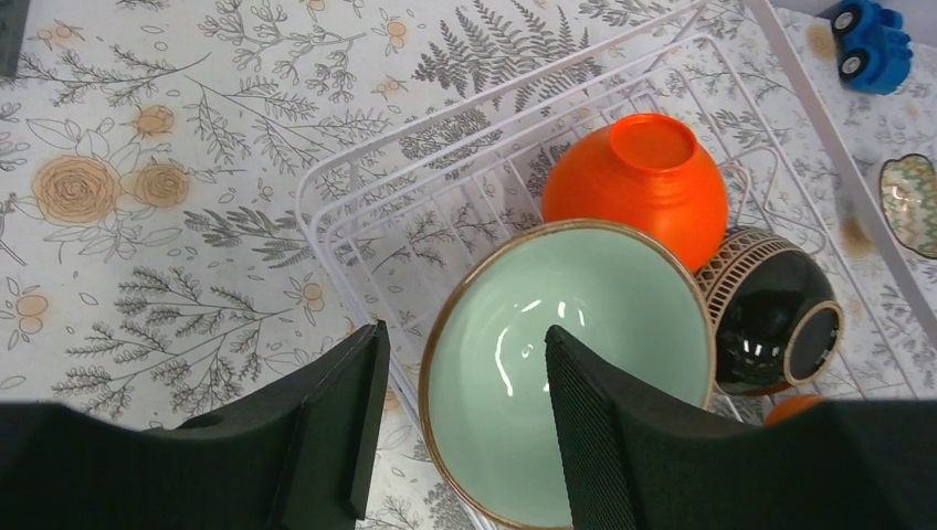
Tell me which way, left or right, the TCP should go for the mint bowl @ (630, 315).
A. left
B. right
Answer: B
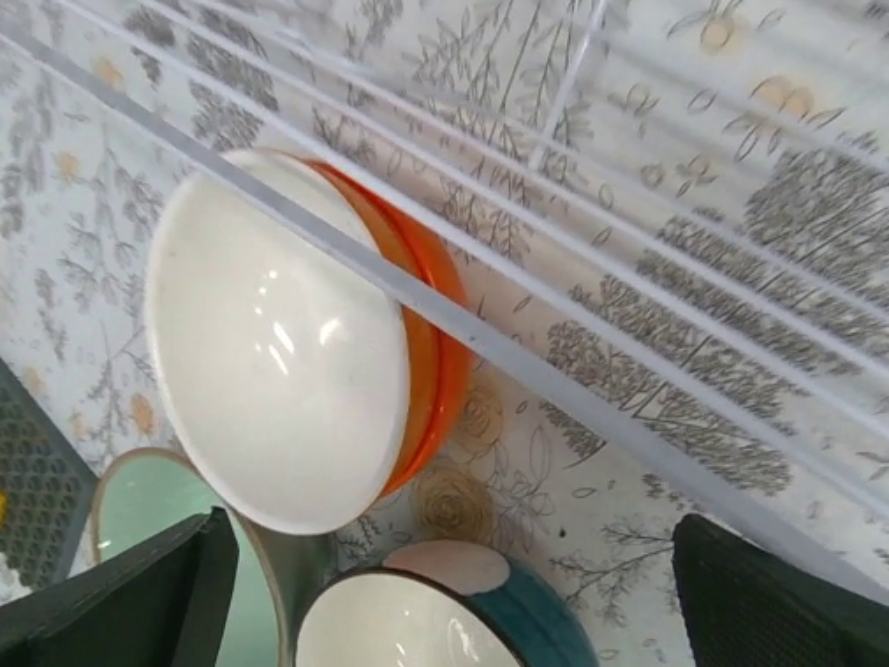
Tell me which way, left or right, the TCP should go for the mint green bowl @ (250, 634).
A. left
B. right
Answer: A
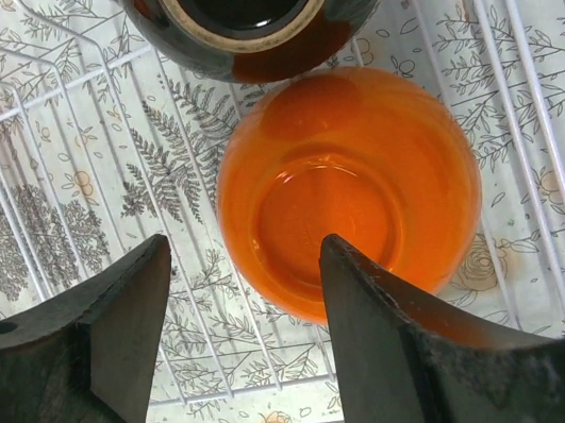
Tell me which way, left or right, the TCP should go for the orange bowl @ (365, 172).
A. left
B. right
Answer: B
